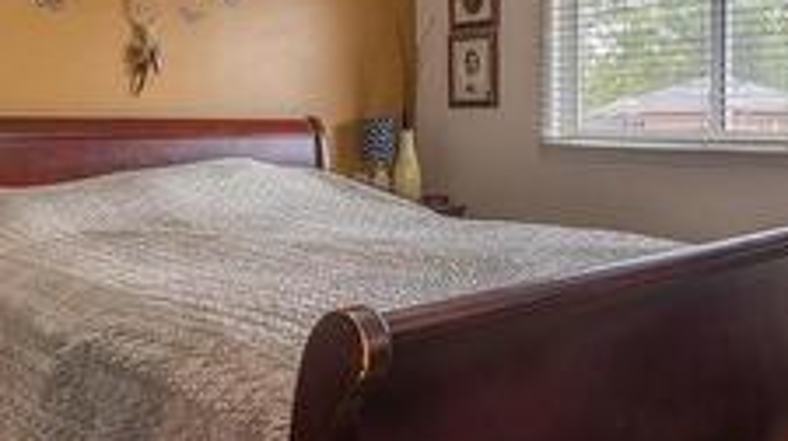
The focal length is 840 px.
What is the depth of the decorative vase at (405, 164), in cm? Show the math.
Edge pixels: (407, 127), (406, 198)
Real size ≈ 32.6 cm
Apparent size = √((407 - 406)² + (198 - 127)²) = 71 px
Distance from the camera = focal length × real size / apparent size = 840 × 32.6 / 71 = 385.7 cm
